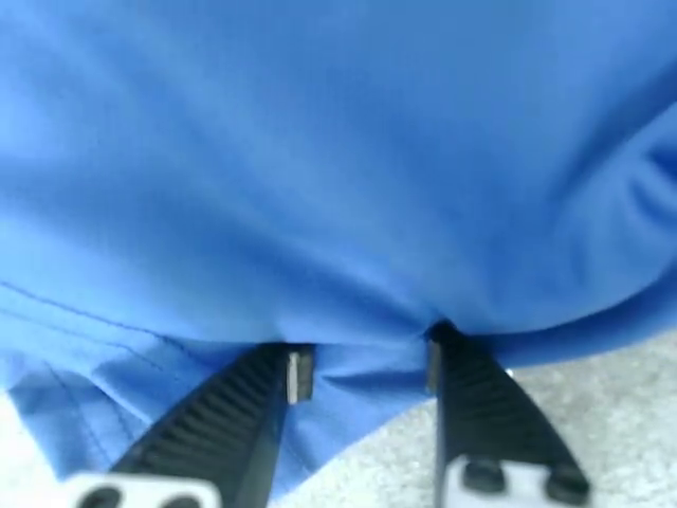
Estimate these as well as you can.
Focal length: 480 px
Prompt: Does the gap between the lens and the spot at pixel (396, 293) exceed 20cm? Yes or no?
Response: no

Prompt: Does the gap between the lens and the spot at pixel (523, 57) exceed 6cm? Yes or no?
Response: yes

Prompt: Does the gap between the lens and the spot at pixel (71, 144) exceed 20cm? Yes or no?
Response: no

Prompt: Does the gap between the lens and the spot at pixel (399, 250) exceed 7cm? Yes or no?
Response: yes

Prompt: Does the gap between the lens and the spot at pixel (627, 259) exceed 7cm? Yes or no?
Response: yes

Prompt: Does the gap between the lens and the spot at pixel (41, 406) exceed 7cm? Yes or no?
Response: yes

